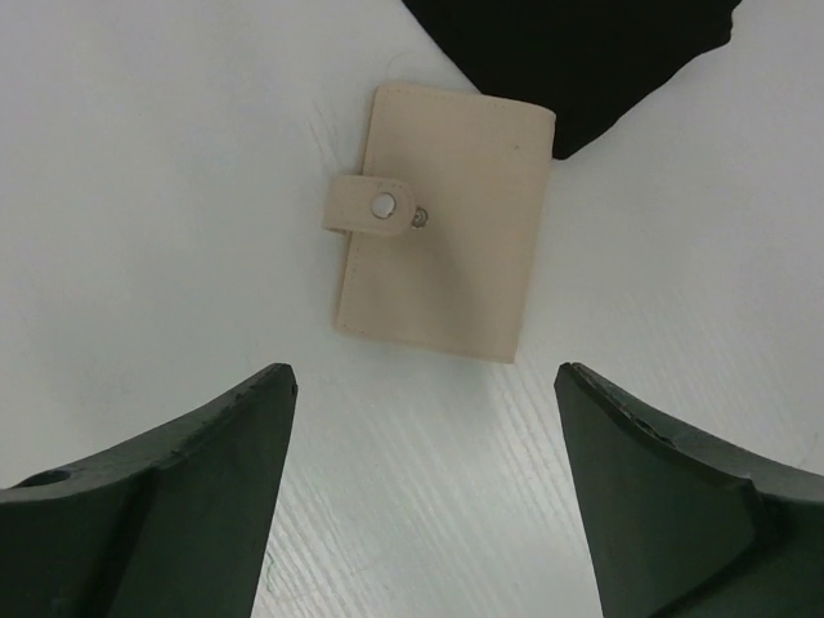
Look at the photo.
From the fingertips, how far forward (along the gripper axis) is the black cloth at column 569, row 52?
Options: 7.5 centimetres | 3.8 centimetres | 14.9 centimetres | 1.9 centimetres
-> 14.9 centimetres
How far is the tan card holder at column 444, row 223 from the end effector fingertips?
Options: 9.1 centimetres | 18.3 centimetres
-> 9.1 centimetres
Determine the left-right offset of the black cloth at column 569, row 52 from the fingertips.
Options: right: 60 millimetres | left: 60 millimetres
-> right: 60 millimetres
